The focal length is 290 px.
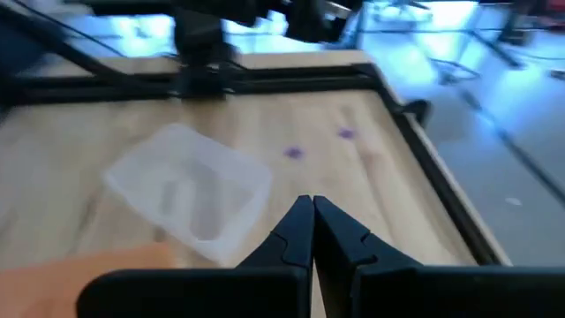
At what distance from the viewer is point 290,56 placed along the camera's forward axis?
0.699 meters

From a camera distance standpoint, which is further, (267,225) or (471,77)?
(471,77)

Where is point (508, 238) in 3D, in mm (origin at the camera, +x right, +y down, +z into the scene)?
(1047, 382, 1348)

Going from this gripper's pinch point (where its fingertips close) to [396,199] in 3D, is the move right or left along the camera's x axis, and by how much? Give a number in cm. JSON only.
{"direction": "right", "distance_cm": 15.0}

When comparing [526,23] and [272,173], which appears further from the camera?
[526,23]

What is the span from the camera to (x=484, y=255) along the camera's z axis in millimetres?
352

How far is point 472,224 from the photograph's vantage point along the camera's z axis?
0.380m

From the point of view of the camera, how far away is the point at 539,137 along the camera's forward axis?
1863 millimetres

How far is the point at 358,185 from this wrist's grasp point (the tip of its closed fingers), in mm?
345

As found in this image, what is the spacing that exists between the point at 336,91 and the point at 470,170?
1417 millimetres

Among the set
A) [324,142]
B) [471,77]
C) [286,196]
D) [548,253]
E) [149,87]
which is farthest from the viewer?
[471,77]

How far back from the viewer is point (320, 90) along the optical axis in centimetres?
61.5

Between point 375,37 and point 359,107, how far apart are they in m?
2.629

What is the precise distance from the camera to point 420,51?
8.711 ft

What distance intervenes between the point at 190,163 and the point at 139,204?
0.095 metres

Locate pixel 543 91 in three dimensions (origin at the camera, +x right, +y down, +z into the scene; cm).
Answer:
(201.4, -53.0, 223.5)

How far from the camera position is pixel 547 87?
228.7cm

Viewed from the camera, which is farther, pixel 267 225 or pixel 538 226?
pixel 538 226

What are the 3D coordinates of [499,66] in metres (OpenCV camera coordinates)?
(1.860, -0.810, 2.495)

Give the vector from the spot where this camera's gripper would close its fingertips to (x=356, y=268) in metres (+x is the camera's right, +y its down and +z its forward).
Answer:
(0.003, 0.004, -0.051)

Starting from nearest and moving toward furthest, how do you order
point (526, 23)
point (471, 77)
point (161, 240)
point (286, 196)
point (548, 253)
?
point (161, 240) < point (286, 196) < point (548, 253) < point (471, 77) < point (526, 23)

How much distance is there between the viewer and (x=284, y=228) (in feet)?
0.251

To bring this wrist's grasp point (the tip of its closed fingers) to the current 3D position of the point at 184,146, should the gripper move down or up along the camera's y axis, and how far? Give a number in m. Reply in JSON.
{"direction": "up", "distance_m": 0.038}

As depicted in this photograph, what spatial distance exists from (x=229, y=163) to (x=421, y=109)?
37.4 centimetres

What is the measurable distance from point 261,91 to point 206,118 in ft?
0.438

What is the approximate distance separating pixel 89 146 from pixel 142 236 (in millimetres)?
222

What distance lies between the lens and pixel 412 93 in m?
2.177
